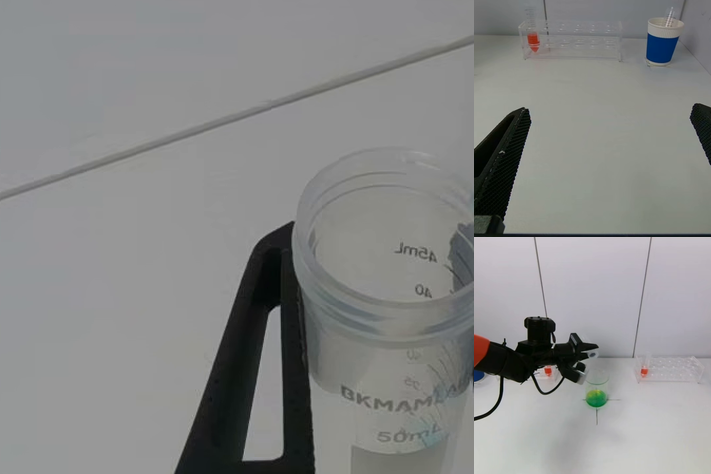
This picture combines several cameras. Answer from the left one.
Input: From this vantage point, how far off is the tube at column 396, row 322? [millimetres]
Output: Looks like 98 millimetres.
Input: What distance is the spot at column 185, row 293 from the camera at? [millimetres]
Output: Depth: 359 millimetres.
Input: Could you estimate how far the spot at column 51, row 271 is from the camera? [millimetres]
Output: Approximately 378 millimetres.
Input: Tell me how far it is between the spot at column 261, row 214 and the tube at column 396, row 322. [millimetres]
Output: 268 millimetres
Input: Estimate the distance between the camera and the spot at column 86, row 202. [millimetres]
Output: 387 millimetres from the camera.
